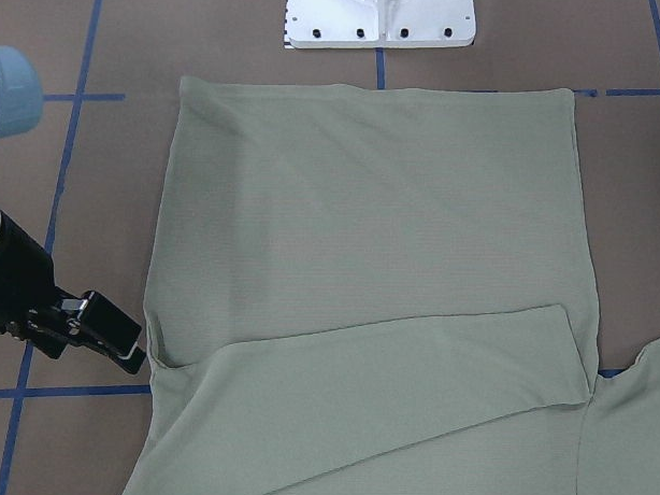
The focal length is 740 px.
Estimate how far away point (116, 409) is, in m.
0.81
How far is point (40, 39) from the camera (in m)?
1.01
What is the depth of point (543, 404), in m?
0.82
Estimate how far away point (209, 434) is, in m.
0.80
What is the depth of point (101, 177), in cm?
92.6
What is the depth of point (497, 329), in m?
0.85
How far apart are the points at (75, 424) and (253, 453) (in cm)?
19.8
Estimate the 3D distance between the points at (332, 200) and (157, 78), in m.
0.31
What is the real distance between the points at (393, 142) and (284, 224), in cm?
17.9
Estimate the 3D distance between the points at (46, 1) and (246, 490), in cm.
75.6
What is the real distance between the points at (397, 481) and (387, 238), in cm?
29.2
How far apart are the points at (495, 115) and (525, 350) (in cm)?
33.3
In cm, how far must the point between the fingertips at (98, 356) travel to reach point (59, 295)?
10.9
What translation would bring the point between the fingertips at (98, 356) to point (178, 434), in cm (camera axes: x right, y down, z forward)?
3.6, 9.2, 10.7
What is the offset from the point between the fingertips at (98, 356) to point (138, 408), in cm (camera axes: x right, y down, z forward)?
-1.9, 7.0, 13.8
